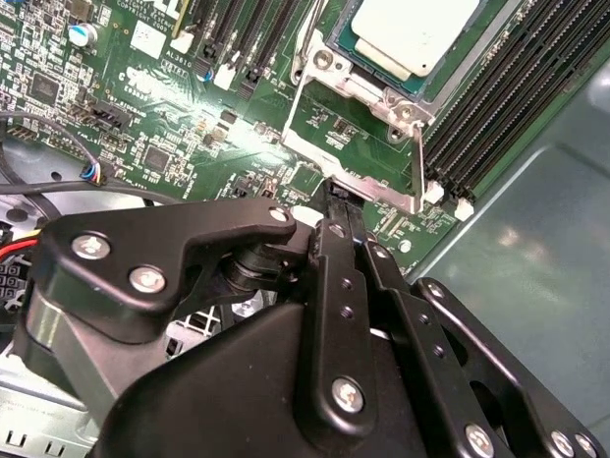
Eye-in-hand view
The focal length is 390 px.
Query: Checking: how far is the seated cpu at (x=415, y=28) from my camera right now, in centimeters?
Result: About 16.3 cm.
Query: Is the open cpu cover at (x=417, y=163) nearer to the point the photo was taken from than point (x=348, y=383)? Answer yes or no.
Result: No.
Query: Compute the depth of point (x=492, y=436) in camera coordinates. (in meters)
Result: About 0.070 m.
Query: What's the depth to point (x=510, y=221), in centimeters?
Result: About 19.2 cm.
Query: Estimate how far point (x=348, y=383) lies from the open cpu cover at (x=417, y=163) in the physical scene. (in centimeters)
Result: About 14.8 cm.
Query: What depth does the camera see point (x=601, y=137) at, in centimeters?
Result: About 16.4 cm.
